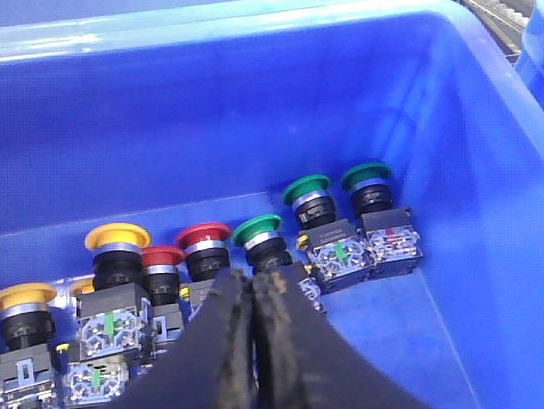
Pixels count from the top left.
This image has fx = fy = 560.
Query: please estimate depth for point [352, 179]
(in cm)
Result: ~40.8 cm
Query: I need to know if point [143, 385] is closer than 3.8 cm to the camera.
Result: nope
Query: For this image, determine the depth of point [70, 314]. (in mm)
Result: ~362 mm
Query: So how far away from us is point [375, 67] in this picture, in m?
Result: ~0.340 m
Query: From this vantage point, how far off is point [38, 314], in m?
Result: ~0.331 m
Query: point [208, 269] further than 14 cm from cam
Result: yep
